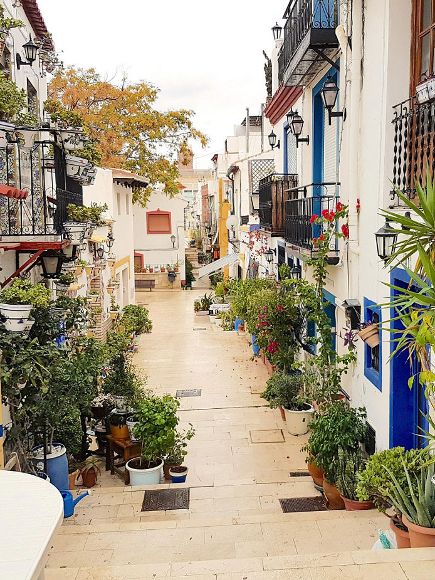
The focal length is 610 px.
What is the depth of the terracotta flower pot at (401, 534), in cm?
507.4
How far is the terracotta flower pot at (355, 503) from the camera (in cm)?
707.0
